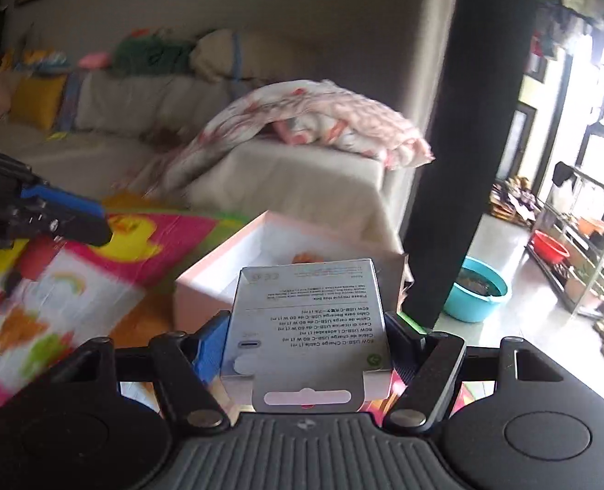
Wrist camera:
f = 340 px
[INFO] the spot at (559, 379) distance from lens: 6.4 cm
[INFO] the spot at (569, 257) depth beyond the spot at (506, 357): 186.7 cm
[INFO] the spot at (439, 322) depth from viewpoint: 132.8 cm
